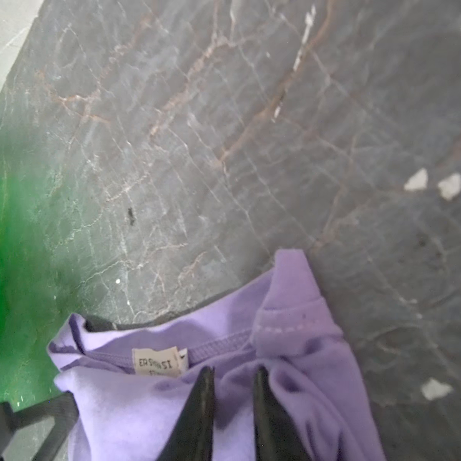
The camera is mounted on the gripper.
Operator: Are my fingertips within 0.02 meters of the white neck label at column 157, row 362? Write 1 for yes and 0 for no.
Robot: 0
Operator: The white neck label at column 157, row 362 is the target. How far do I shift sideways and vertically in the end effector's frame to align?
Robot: left: 0.036 meters; down: 0.023 meters
